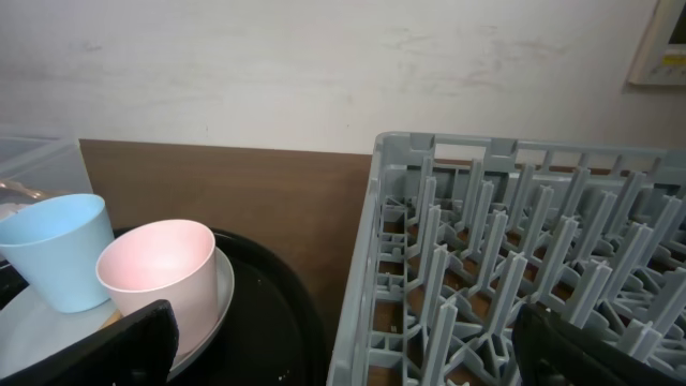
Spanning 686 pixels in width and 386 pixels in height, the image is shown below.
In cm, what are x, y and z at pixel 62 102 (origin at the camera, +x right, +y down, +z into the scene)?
(-52.9, -17.2, 65.7)

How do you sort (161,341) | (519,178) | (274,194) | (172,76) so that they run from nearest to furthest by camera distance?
(161,341)
(519,178)
(274,194)
(172,76)

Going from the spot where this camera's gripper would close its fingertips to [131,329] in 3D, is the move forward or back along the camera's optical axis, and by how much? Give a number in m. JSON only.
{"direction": "back", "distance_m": 0.019}

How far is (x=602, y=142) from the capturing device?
56.2 centimetres

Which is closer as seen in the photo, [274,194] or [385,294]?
[385,294]

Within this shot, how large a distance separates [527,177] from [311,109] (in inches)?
14.03

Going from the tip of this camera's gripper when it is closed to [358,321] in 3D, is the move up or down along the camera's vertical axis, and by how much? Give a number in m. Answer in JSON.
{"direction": "down", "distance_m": 0.032}

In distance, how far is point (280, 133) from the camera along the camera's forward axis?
0.63 meters

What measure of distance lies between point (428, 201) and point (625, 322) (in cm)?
19.1

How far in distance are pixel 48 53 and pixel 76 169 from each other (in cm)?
35.6

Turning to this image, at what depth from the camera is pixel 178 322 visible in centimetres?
23.7

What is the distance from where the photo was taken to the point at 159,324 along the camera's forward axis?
0.284 feet

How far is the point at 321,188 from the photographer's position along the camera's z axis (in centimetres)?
51.9

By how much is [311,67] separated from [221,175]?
22.7cm

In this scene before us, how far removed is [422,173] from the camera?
1.344 ft

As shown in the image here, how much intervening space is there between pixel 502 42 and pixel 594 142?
0.756ft

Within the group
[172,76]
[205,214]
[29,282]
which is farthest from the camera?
[172,76]

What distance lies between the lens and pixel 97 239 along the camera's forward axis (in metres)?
0.28

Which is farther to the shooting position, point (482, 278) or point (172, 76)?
point (172, 76)

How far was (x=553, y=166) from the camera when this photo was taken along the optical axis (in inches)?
16.61

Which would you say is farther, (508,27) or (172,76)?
(172,76)

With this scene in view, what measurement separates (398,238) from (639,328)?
22.1cm

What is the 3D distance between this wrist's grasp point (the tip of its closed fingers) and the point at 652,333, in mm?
193

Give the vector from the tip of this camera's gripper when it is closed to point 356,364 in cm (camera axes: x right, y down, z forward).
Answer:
(0.9, 5.3, 8.3)

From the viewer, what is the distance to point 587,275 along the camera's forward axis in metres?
0.24

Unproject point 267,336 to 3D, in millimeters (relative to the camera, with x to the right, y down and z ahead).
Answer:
(-59, 118, 284)

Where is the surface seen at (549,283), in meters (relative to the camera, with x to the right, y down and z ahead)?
(0.184, 0.080, 0.304)
